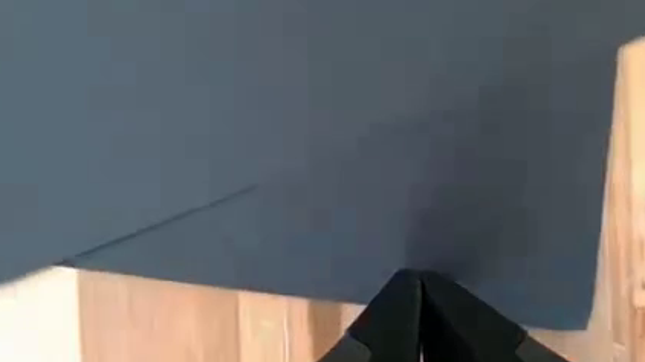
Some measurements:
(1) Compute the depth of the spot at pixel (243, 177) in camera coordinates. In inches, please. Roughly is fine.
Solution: 5 in
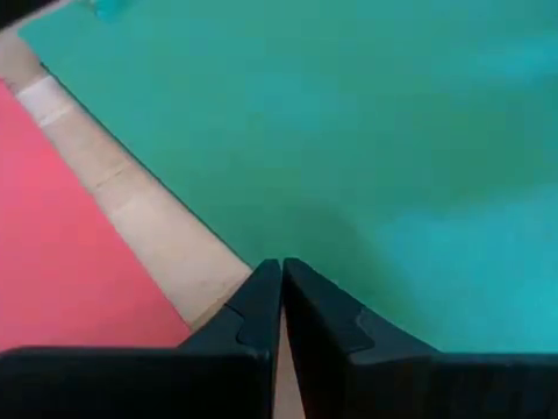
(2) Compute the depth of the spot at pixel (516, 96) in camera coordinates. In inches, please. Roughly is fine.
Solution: 6 in
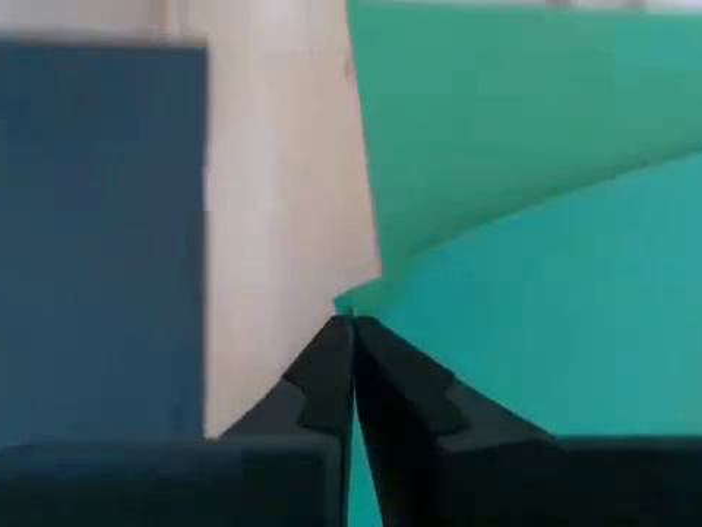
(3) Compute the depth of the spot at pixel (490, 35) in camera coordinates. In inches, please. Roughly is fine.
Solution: 10 in
